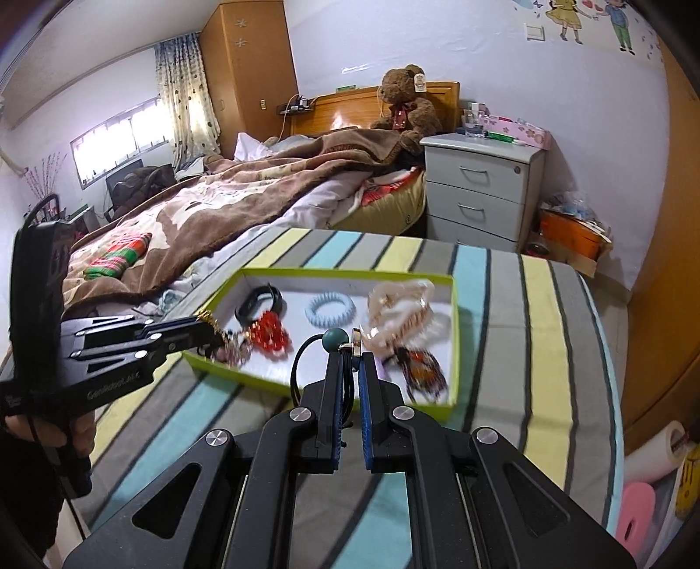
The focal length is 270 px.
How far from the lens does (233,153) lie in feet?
6.695

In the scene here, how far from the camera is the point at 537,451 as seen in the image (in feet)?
0.481

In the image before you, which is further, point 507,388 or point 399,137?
point 399,137

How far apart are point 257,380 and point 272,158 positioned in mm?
1361

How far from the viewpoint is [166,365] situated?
0.887 ft

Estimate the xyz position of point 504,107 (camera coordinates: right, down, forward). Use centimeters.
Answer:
(71.0, -85.1, 85.0)

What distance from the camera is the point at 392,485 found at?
0.157 meters

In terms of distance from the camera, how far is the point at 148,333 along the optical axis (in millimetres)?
150

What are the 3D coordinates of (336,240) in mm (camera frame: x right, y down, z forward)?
(-19, -88, 441)

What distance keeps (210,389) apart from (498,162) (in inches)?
36.00

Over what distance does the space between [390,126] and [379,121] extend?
5.8 centimetres

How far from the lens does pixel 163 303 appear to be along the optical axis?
50.0 cm

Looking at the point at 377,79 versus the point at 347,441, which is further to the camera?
the point at 377,79

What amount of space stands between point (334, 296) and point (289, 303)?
57mm

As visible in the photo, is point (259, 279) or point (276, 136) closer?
point (259, 279)

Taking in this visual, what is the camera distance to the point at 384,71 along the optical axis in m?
1.194

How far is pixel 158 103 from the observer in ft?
5.299
